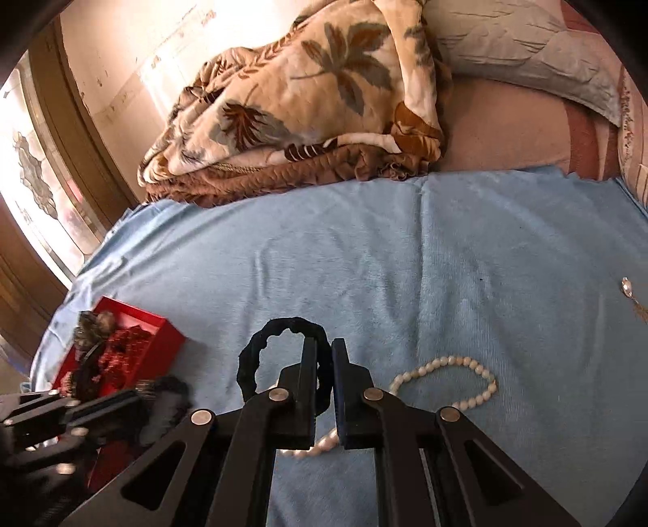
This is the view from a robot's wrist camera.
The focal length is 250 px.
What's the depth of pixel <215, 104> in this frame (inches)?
The estimated depth of pixel <215, 104> from the camera is 14.1 in.
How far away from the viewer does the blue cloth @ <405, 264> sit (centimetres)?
The blue cloth @ <405, 264> has a depth from the camera of 21.7 cm.
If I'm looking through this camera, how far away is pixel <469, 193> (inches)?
Looking through the camera, pixel <469, 193> is about 10.3 in away.
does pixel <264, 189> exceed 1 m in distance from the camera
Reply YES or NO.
NO
